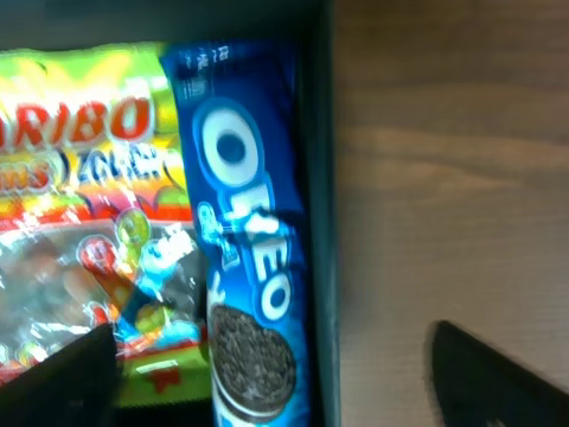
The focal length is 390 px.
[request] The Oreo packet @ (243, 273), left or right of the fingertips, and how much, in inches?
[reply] Left 0.4 inches.
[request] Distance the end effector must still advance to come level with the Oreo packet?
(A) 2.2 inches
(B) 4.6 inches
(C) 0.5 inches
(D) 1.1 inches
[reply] A
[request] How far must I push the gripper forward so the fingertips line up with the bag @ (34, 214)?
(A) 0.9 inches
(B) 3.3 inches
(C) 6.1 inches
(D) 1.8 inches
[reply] B
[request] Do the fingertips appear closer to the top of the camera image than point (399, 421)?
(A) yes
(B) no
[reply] A
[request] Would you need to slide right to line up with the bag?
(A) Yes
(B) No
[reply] B
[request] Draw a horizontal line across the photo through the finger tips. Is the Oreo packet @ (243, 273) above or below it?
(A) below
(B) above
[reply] B
